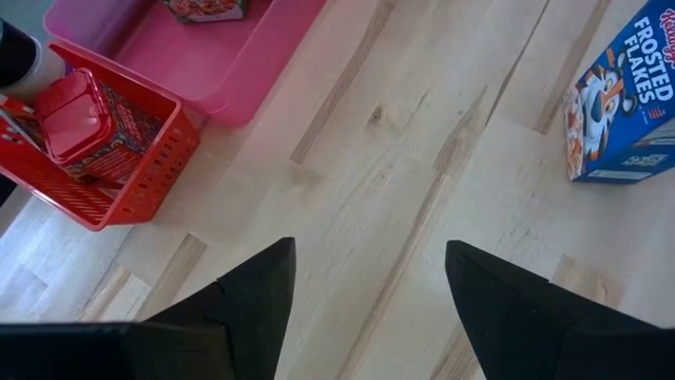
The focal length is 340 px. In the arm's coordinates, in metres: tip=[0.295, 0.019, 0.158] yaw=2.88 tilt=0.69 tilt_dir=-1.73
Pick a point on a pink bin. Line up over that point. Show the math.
Pink bin: at (216, 62)
Spot straight below the gripper: (373, 286)
Error right in the picture ~ -0.143 m
Error up in the picture ~ 0.210 m
Picture right, in the arm's axes = (cos(yaw), sin(yaw)) = (cos(2.88), sin(2.88)) = (-0.966, 0.259)
Picture up, in the arm's axes = (-sin(yaw), cos(yaw)) = (-0.259, -0.966)
Move = error right * picture right + error up * picture up = -0.143 * (-0.966, 0.259) + 0.210 * (-0.259, -0.966) = (0.084, -0.240) m
Goal = tip + move = (0.295, 0.019) + (0.084, -0.240) = (0.379, -0.221) m
Distance to move = sqrt(0.084**2 + (-0.240)**2) = 0.254 m
Lined up already (within 0.02 m)? 0.254 >= 0.02, so no
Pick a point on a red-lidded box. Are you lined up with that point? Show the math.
Red-lidded box: at (99, 130)
Spot straight below the gripper: (373, 286)
Error right in the picture ~ -0.179 m
Error up in the picture ~ 0.098 m
Picture right, in the arm's axes = (cos(yaw), sin(yaw)) = (cos(2.88), sin(2.88)) = (-0.966, 0.259)
Picture up, in the arm's axes = (-sin(yaw), cos(yaw)) = (-0.259, -0.966)
Move = error right * picture right + error up * picture up = -0.179 * (-0.966, 0.259) + 0.098 * (-0.259, -0.966) = (0.148, -0.141) m
Goal = tip + move = (0.295, 0.019) + (0.148, -0.141) = (0.443, -0.122) m
Distance to move = sqrt(0.148**2 + (-0.141)**2) = 0.204 m
Lined up (within 0.02 m)? 0.204 >= 0.02, so no
